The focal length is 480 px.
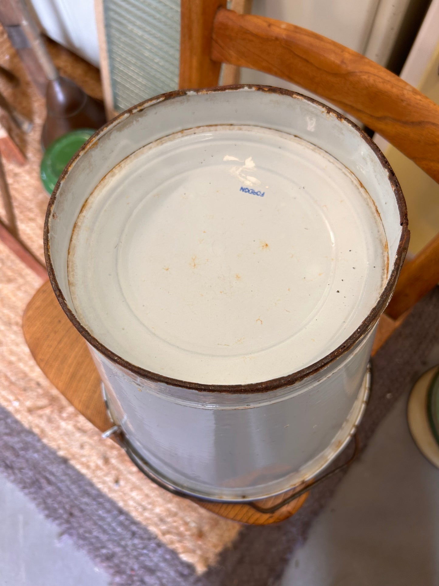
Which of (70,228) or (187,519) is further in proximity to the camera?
(187,519)

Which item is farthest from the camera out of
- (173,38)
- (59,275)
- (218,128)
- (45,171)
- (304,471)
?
(45,171)

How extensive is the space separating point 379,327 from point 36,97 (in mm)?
1264

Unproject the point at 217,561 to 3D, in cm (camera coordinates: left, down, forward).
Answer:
(0, 57, 103)

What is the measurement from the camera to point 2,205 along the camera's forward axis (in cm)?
137

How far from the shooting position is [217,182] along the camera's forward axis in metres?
0.54

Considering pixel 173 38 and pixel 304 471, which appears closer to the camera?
pixel 304 471

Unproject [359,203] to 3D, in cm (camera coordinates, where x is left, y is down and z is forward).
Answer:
(-15, -9, 51)

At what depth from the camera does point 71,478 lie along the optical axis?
3.67ft

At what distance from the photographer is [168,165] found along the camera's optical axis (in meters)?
0.55

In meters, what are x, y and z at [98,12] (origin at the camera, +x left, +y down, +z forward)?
(0.27, -0.62, 1.07)

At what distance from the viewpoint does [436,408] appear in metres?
1.06

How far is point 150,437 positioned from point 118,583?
27.3 inches

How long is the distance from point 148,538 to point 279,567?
0.29 metres

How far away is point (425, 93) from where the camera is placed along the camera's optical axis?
2.45 ft

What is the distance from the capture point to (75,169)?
467 mm

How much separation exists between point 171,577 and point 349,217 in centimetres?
90

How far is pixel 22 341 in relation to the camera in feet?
4.05

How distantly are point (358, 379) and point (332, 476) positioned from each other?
26.2 inches

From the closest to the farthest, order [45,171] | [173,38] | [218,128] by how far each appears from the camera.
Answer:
[218,128] < [173,38] < [45,171]

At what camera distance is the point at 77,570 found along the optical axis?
3.48 ft

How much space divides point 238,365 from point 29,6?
1450mm

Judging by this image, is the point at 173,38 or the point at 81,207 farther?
the point at 173,38
